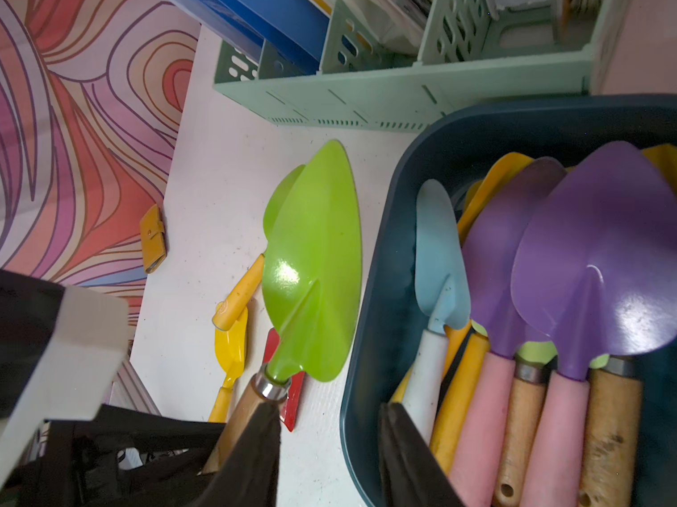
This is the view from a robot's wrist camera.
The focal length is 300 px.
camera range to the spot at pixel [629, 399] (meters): 0.16
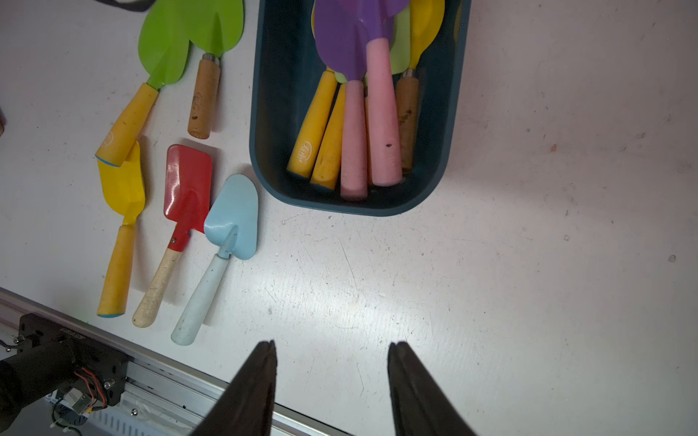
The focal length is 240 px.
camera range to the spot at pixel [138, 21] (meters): 0.31
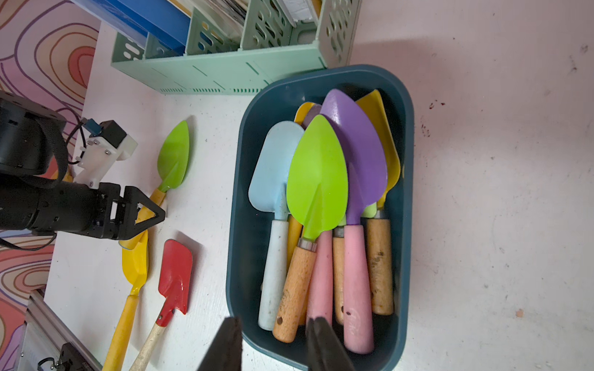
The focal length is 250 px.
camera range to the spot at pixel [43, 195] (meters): 0.25
